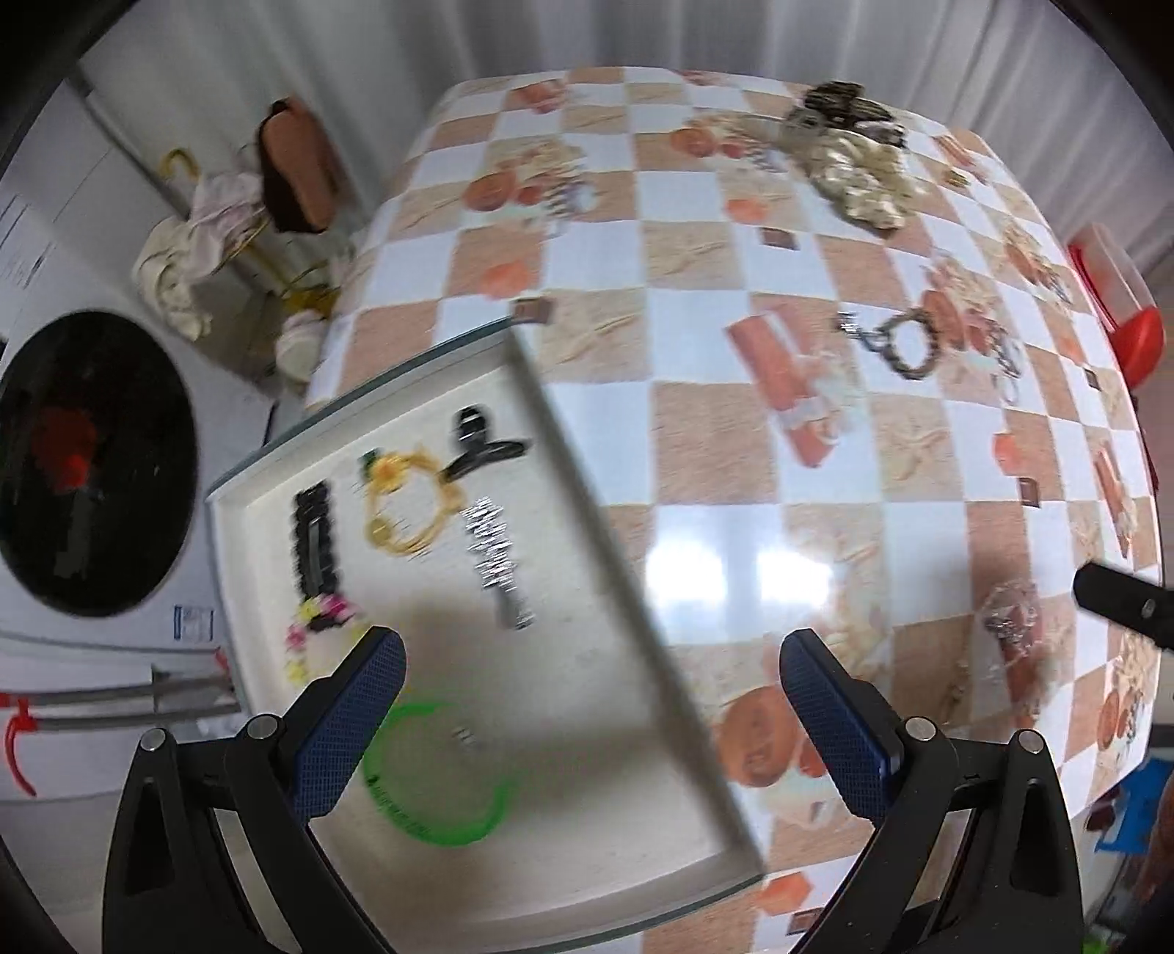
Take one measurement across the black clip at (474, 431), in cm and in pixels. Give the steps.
Physical size: about 2.8 cm
Edge pixels: (466, 407), (486, 463)
Size in pixels = sqrt((486 - 466)^2 + (463 - 407)^2) = 59 px
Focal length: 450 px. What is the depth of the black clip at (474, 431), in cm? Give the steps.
Depth = focal length * physical size / size in pixels = 450 * 2.8 / 59 = 21.4 cm
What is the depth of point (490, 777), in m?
0.184
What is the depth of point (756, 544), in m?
0.209
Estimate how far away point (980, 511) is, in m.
0.200
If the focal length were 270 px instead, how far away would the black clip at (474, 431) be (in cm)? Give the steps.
Depth = focal length * physical size / size in pixels = 270 * 2.8 / 59 = 12.8 cm
